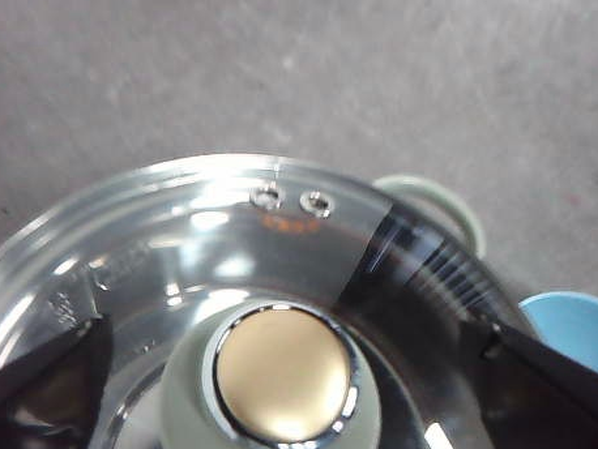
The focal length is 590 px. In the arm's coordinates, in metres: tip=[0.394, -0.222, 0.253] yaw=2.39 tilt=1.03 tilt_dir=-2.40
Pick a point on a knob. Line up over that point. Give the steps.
Knob: pixel (285, 380)
Spot straight below the gripper: (268, 405)
Error right in the image ≈ 0.005 m
Error up in the image ≈ 0.008 m
Image right, in the arm's axes = (cos(yaw), sin(yaw)) = (cos(2.39), sin(2.39)) = (-0.731, 0.683)
Image up, in the arm's axes = (-sin(yaw), cos(yaw)) = (-0.683, -0.731)
Move = error right × image right + error up × image up = 0.005 × (-0.731, 0.683) + 0.008 × (-0.683, -0.731) = (-0.009, -0.002) m
Target = tip + move = (0.394, -0.222) + (-0.009, -0.002) = (0.385, -0.224) m
Length of the move = √((-0.009)² + (-0.002)²) = 0.009 m
Lined up before moving (within 0.02 m)? 0.009 < 0.02, so yes
